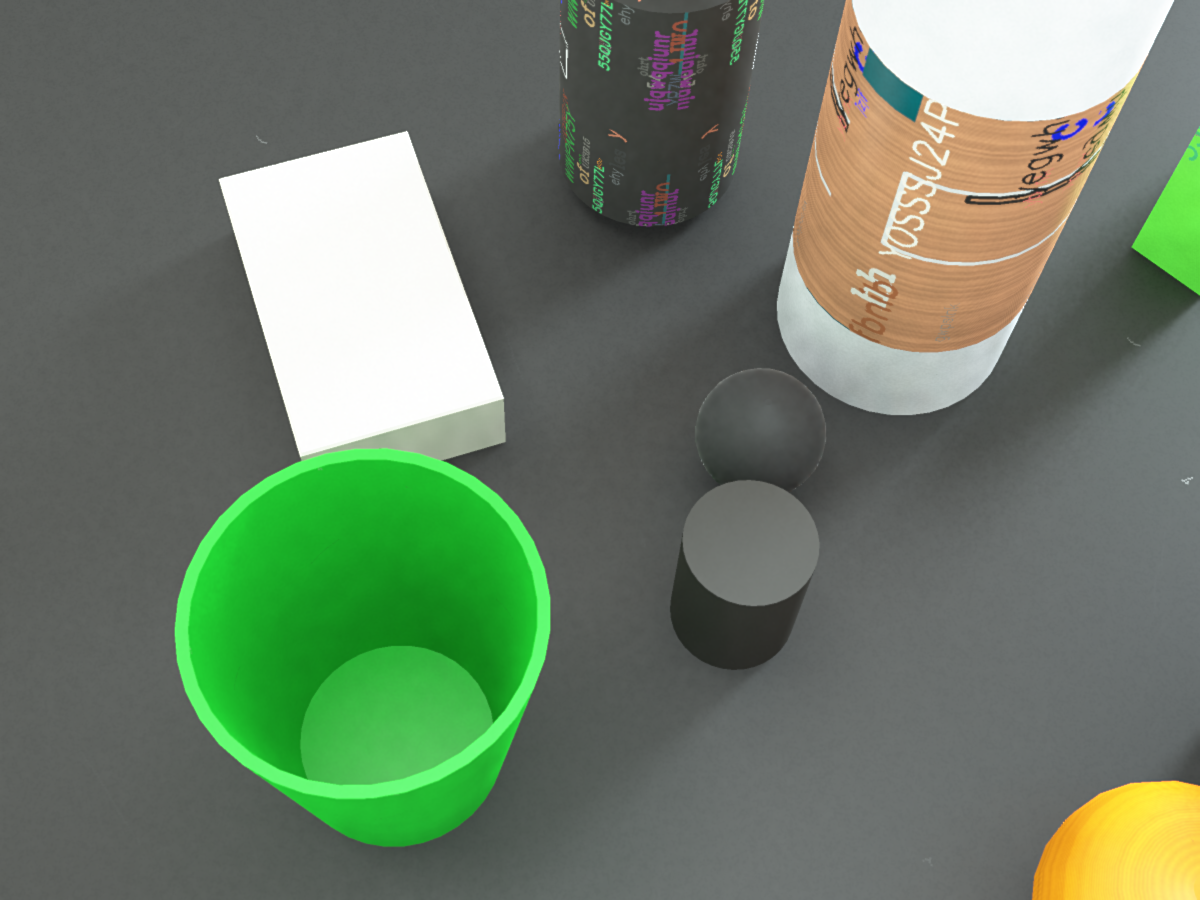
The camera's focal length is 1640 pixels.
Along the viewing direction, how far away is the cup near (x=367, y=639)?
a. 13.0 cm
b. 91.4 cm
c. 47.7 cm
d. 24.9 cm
c.
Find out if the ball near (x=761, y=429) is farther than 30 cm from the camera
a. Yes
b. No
a.
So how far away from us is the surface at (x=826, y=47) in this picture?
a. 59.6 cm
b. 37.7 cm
a.
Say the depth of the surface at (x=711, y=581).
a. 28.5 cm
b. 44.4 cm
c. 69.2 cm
b.
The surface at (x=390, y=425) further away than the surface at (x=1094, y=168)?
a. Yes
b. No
b.
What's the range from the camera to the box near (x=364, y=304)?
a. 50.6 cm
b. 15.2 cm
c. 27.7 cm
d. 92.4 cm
a.
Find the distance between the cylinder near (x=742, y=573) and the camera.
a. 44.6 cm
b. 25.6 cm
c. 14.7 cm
a.
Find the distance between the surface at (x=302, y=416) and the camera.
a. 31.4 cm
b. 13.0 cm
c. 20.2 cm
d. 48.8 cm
d.
